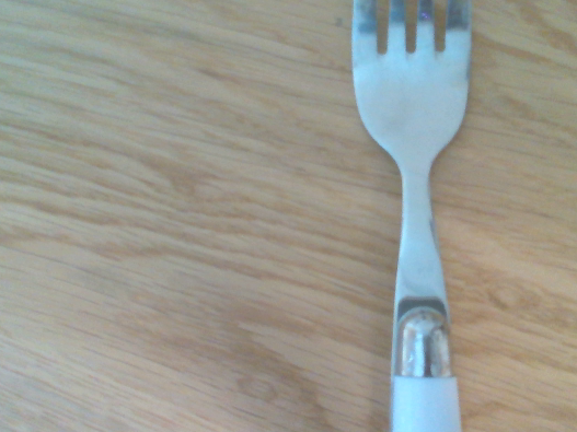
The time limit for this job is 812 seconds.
Prompt: i need the depth for the fork near [414, 242]
Measure in mm. Tell me briefly.
Response: 149 millimetres from the camera.

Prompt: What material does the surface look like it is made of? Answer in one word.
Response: Wood

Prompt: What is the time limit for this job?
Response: The time limit is 812 seconds.

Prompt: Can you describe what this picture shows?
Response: A metal fork with a white handle lies on a light brown wood-grain surface, with its tines pointing toward the top of the picture.

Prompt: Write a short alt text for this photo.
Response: A silver fork with a white handle on a wood-grain surface.

